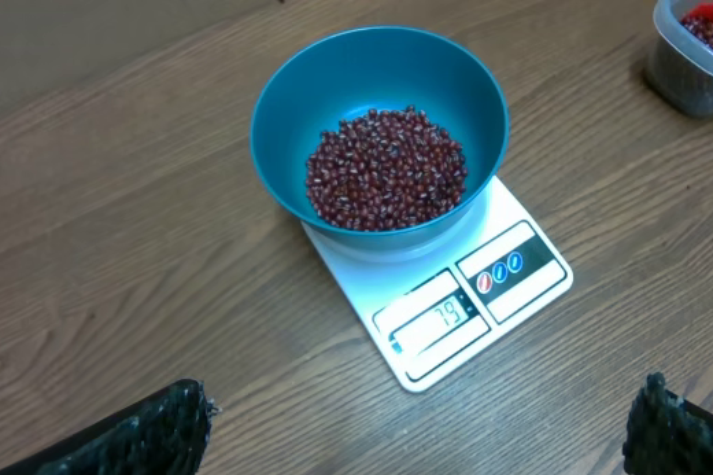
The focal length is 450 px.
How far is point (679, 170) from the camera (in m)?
0.392
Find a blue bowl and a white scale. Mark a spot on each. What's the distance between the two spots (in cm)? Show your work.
Blue bowl: at (385, 67), depth: about 34.5 cm
White scale: at (443, 294), depth: about 32.7 cm
Difference across the image: about 17.9 cm
Depth difference = 34.5 - 32.7 = 1.8 cm
Straight-line distance = sqrt(difference across the image^2 + depth difference^2) = sqrt(17.9^2 + 1.8^2) = 18.0 cm
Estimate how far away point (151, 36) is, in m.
0.473
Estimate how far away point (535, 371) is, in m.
0.323
